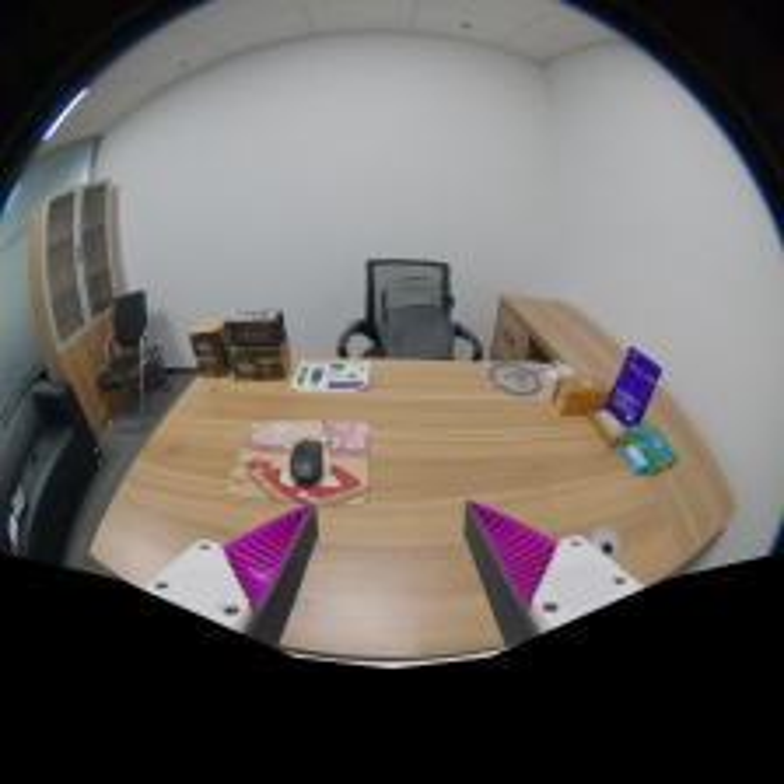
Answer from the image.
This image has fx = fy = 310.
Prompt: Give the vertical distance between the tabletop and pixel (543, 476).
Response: 0.0 inches.

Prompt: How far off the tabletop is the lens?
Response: 17.0 inches.

